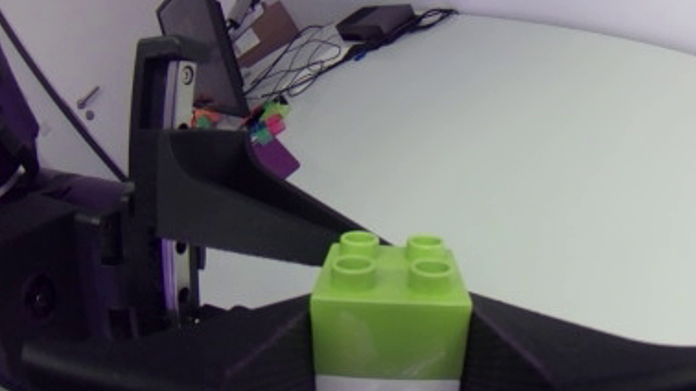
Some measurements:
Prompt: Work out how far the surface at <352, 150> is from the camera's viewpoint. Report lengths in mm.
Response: 716 millimetres.

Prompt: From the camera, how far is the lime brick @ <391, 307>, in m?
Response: 0.08 metres.

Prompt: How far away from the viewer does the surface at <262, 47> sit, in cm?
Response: 218 centimetres.

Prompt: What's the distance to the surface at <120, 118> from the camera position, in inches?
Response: 86 inches.

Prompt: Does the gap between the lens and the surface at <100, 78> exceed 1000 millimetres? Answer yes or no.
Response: Yes.

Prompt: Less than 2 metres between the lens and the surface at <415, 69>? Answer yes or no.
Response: Yes.

